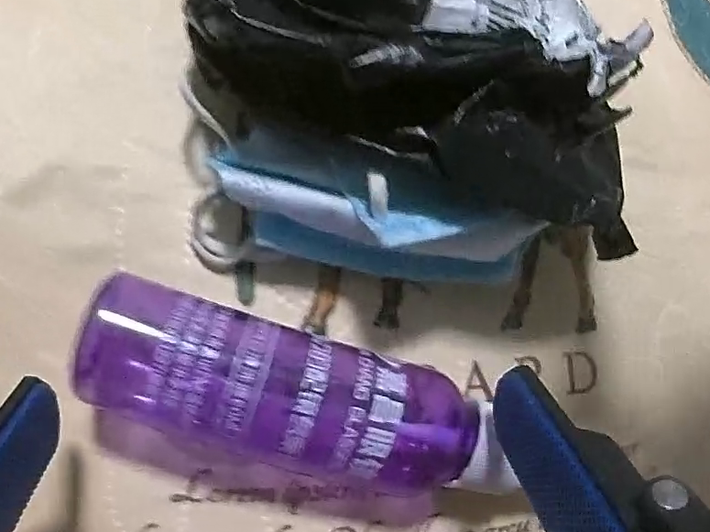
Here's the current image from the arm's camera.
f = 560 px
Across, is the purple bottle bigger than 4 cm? no
